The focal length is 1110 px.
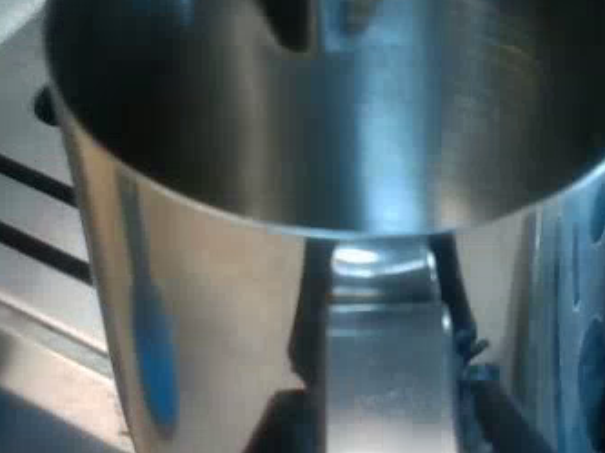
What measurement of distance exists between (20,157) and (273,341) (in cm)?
14.6

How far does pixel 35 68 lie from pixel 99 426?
10.6cm

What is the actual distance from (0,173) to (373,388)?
0.190m

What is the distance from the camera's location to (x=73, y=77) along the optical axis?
0.158m

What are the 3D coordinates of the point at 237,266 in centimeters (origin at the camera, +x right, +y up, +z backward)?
(-0.8, -0.5, -12.8)

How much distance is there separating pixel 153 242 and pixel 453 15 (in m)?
0.076

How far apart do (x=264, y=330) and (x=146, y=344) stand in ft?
0.088

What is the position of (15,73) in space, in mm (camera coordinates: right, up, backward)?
(-71, 38, -284)

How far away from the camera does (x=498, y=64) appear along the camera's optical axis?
18.7 cm

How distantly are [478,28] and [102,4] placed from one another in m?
0.063

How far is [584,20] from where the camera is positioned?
17.7 centimetres

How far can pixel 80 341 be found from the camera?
9.04 inches

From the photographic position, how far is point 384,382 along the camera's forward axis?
99 millimetres

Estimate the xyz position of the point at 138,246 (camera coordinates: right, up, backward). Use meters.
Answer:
(-0.020, -0.003, -0.141)

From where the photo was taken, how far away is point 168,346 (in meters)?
0.150

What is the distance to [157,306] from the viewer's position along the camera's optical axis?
14.6cm

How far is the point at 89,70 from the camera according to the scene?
0.162 m

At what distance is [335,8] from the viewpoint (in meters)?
0.187
